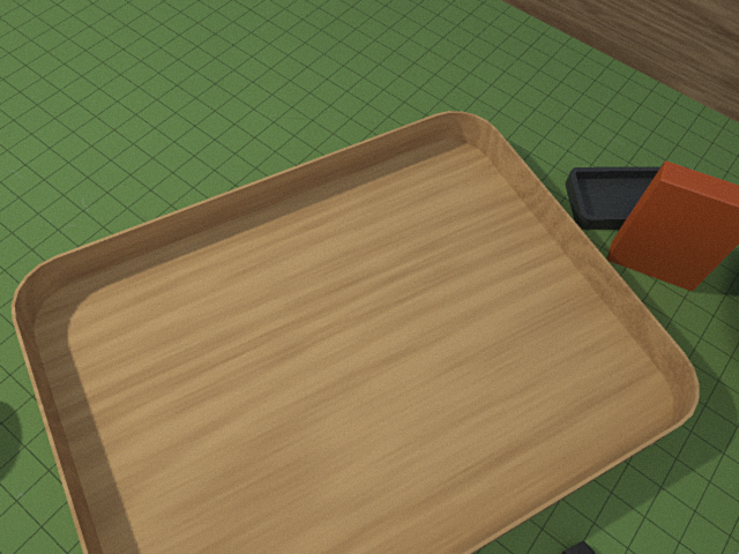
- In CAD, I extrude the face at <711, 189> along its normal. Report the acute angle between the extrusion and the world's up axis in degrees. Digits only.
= 2
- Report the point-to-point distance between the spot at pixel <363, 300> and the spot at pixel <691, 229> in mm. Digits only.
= 191
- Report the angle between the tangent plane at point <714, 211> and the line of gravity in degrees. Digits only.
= 0
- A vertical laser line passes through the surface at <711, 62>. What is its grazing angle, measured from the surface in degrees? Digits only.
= 0
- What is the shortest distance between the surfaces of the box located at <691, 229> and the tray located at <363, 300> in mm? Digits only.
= 20
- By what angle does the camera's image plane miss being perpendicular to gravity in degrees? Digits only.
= 31
